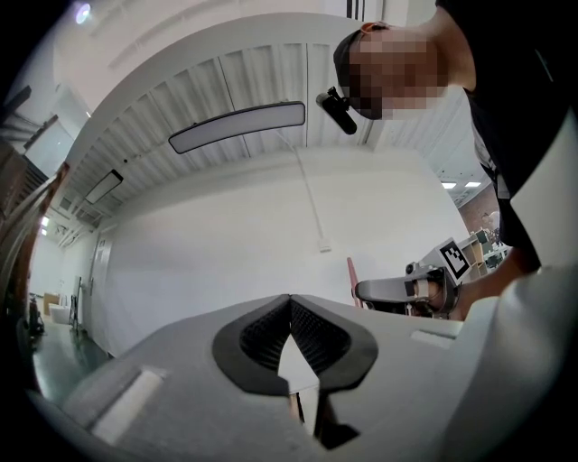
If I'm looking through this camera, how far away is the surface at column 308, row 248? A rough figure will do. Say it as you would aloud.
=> One hundred nine centimetres
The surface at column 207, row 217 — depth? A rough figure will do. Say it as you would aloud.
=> One hundred twenty-nine centimetres
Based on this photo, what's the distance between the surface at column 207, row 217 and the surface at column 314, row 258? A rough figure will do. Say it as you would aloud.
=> One hundred thirteen centimetres
